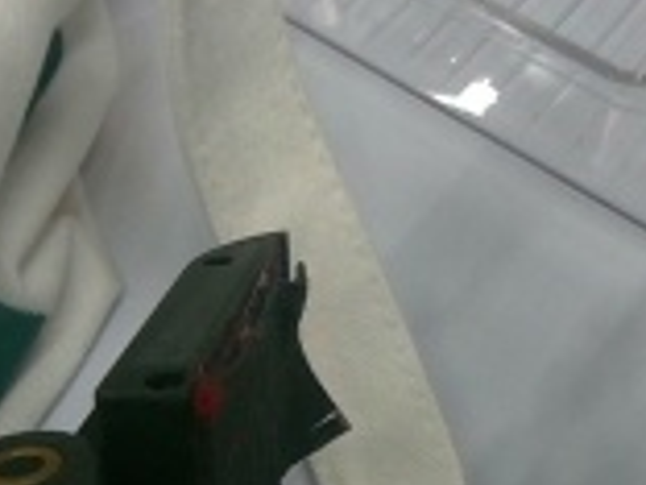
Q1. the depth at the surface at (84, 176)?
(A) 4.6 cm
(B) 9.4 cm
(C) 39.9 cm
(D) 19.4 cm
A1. (D) 19.4 cm

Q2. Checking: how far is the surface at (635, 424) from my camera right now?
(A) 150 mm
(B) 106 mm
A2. (A) 150 mm

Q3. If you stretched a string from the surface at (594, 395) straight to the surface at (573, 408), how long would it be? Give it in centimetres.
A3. 0.4 cm

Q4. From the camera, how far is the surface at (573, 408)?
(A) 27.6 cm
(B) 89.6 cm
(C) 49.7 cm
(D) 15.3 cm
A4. (D) 15.3 cm

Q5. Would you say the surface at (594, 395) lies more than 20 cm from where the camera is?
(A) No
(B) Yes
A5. (A) No

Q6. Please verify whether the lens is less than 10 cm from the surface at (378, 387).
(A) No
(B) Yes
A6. (A) No

